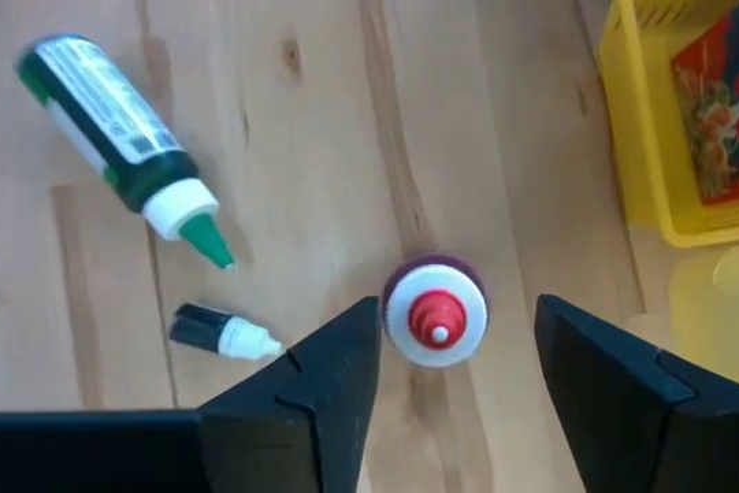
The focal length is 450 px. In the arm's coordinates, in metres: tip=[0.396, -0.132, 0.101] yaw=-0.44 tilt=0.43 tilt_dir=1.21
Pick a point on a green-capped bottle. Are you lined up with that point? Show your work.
Green-capped bottle: pixel (114, 128)
Spot straight below the gripper: (455, 298)
Offset right in the image ≈ -0.141 m
Offset up in the image ≈ 0.070 m
Image right, in the arm's axes = (cos(yaw), sin(yaw)) = (cos(-0.44), sin(-0.44)) = (0.905, -0.426)
Image up, in the arm's axes = (-sin(yaw), cos(yaw)) = (0.426, 0.905)
Move = offset right × image right + offset up × image up = -0.141 × (0.905, -0.426) + 0.070 × (0.426, 0.905) = (-0.098, 0.123) m
Target = tip + move = (0.396, -0.132) + (-0.098, 0.123) = (0.298, -0.009) m
Length of the move = √((-0.098)² + 0.123²) = 0.157 m
Lined up (within 0.02 m)? 0.157 ≥ 0.02, so no
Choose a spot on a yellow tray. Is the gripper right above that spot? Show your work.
Yellow tray: pixel (654, 26)
Spot straight below the gripper: (455, 298)
Offset right in the image ≈ 0.094 m
Offset up in the image ≈ 0.127 m
Image right, in the arm's axes = (cos(yaw), sin(yaw)) = (cos(-0.44), sin(-0.44)) = (0.905, -0.426)
Image up, in the arm's axes = (-sin(yaw), cos(yaw)) = (0.426, 0.905)
Move = offset right × image right + offset up × image up = 0.094 × (0.905, -0.426) + 0.127 × (0.426, 0.905) = (0.139, 0.075) m
Target = tip + move = (0.396, -0.132) + (0.139, 0.075) = (0.535, -0.057) m
Length of the move = √(0.139² + 0.075²) = 0.158 m
Lined up (within 0.02 m)? 0.158 ≥ 0.02, so no
